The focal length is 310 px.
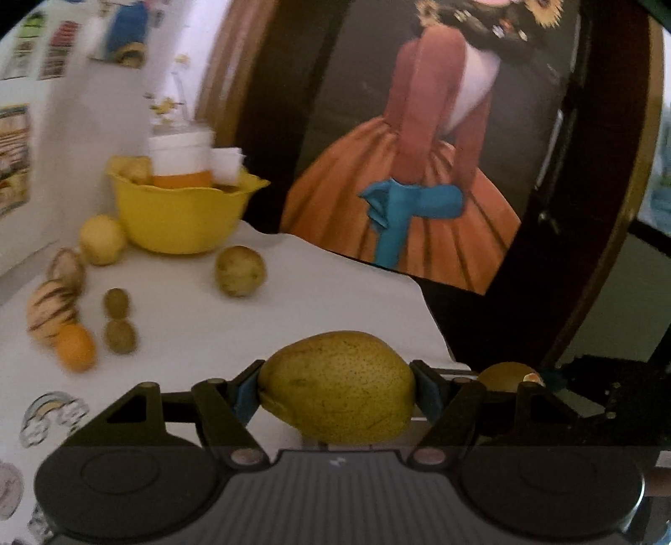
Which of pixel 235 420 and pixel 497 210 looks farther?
pixel 497 210

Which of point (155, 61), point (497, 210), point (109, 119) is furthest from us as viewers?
point (497, 210)

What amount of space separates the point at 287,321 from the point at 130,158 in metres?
0.31

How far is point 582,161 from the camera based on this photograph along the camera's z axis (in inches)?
23.75

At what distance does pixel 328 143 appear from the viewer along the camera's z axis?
0.63m

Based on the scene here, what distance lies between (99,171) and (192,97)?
0.628ft

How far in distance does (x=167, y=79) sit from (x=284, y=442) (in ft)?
1.61

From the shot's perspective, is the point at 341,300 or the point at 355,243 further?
the point at 355,243

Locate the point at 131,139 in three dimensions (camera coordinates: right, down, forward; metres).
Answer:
(-0.297, -0.217, 0.333)

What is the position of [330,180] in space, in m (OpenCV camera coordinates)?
(-0.017, -0.251, 0.674)

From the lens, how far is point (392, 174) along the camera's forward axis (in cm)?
67.0

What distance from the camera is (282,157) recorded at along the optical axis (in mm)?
644

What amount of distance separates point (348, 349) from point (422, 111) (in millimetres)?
665

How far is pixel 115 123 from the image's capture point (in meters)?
0.28

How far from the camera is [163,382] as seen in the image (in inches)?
7.68

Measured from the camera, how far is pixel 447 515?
40mm

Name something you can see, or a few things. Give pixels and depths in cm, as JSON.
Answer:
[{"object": "pear", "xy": [338, 388], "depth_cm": 11.1}]

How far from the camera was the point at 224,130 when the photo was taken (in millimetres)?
413
